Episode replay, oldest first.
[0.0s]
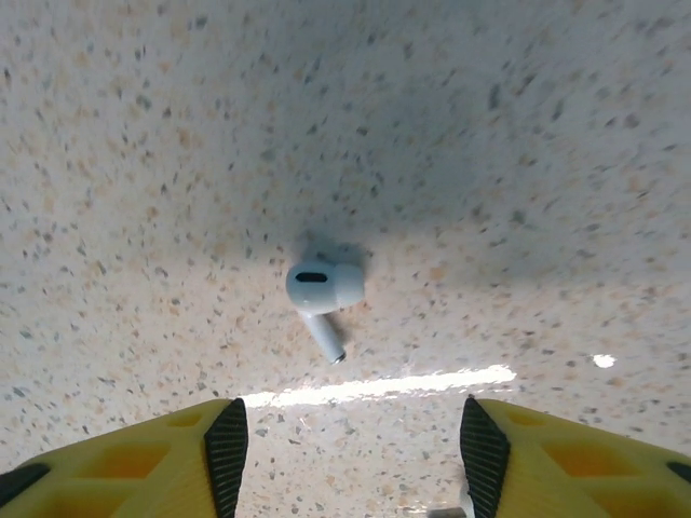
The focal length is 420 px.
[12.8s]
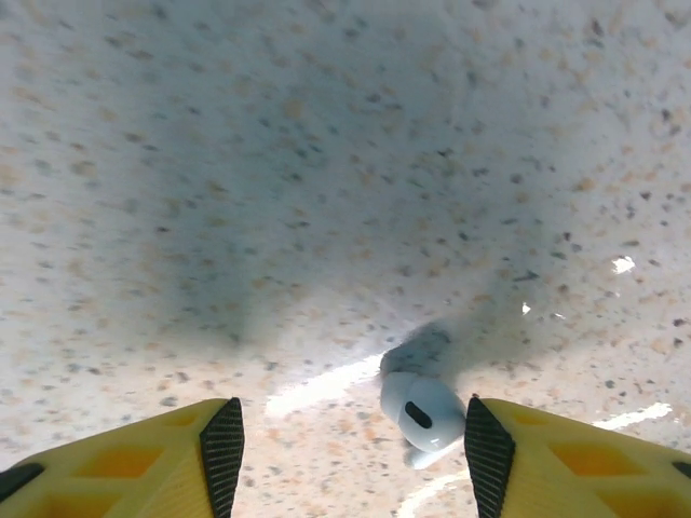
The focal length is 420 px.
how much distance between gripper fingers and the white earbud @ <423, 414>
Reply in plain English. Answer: The white earbud @ <423, 414> is located 1.6 cm from the end effector's fingertips.
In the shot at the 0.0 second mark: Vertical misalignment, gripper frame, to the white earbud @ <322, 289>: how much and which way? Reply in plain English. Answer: To bring the jaws onto the white earbud @ <322, 289> vertically in the wrist view, the gripper should travel 1.3 cm up.
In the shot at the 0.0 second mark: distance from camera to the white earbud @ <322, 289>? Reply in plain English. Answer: The white earbud @ <322, 289> lies at roughly 11.8 cm from the camera.
